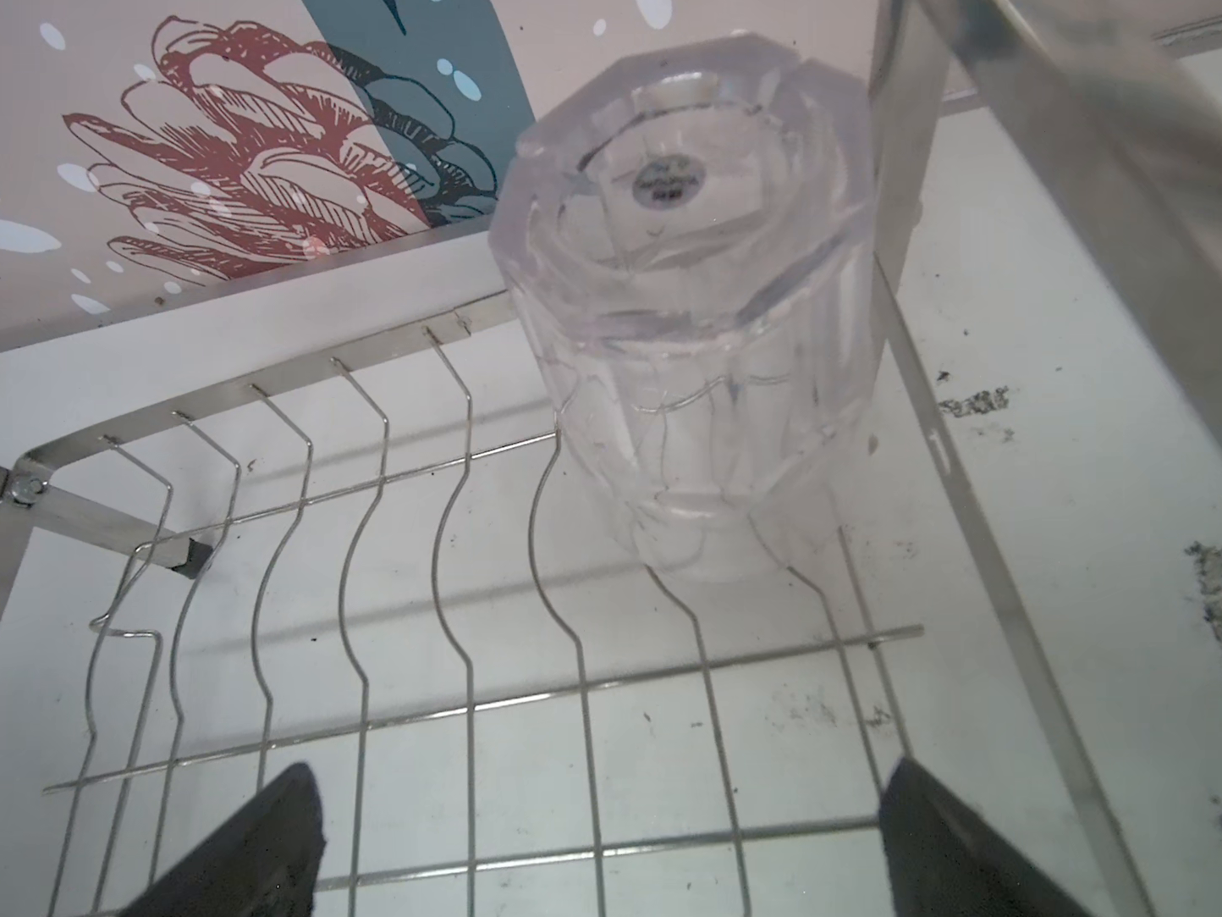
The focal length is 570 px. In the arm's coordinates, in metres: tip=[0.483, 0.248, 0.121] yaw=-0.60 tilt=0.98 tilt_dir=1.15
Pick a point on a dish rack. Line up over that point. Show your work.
Dish rack: pixel (600, 749)
Where the gripper would land: (682, 787)
Error right in the image ≈ -0.028 m
Error up in the image ≈ 0.011 m
Image right, in the arm's axes = (cos(yaw), sin(yaw)) = (cos(-0.60), sin(-0.60)) = (0.825, -0.565)
Image up, in the arm's axes = (-sin(yaw), cos(yaw)) = (0.565, 0.825)
Move = error right * image right + error up * image up = -0.028 * (0.825, -0.565) + 0.011 * (0.565, 0.825) = (-0.017, 0.025) m
New position = tip + move = (0.483, 0.248) + (-0.017, 0.025) = (0.466, 0.273) m
Length of the move = sqrt((-0.017)^2 + 0.025^2) = 0.030 m
Lined up before the move (within 0.02 m)? 0.030 >= 0.02, so no
